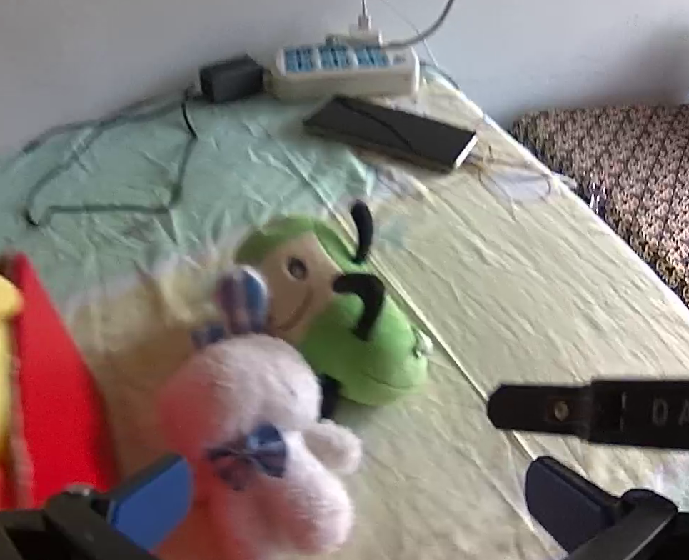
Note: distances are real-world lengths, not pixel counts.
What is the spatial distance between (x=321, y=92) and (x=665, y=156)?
587 mm

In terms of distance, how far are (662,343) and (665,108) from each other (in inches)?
30.90

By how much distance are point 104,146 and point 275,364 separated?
410 millimetres

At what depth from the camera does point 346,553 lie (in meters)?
0.25

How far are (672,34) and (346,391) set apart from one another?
1040 millimetres

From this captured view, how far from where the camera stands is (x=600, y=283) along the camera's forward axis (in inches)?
14.83

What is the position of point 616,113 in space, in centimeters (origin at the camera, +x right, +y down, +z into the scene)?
(48.7, -31.2, 84.5)

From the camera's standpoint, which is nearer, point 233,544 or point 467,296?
point 233,544

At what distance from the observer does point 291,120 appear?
0.54 meters

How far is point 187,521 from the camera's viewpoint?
0.26 m

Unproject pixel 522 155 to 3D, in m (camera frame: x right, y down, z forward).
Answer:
(0.176, -0.127, 0.501)

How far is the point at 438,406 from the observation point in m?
0.31

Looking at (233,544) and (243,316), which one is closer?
(233,544)

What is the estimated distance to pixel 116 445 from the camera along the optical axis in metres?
0.29

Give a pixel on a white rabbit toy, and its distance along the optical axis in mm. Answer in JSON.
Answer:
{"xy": [269, 428], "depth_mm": 242}

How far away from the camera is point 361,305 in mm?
278

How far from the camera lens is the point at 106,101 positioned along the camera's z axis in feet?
1.87

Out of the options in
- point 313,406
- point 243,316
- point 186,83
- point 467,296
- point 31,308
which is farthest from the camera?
point 186,83
